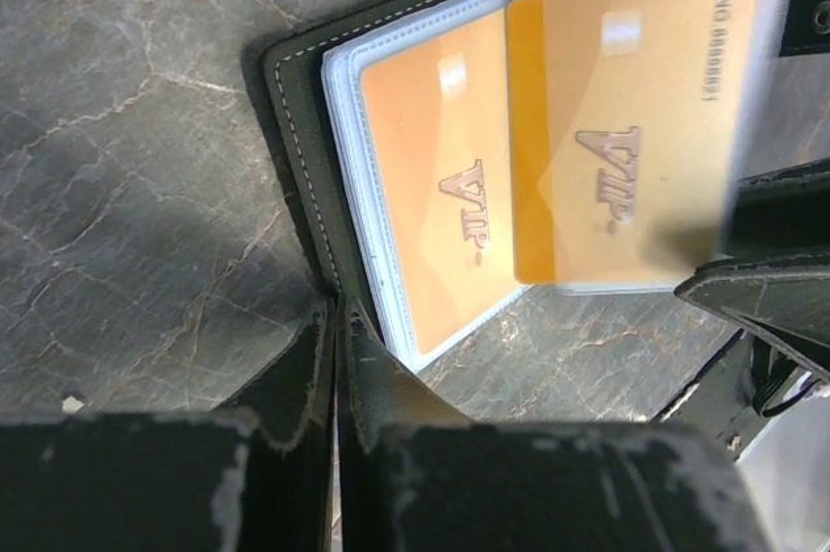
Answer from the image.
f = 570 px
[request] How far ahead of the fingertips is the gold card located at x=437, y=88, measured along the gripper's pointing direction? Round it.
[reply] The remaining forward travel before the fingers are even with the gold card located at x=437, y=88 is 3 cm.
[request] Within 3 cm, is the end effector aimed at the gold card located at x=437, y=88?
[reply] No
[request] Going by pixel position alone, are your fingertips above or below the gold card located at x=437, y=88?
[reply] In the 2D image, the fingertips are below the gold card located at x=437, y=88.
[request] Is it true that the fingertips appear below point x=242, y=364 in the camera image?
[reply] No.
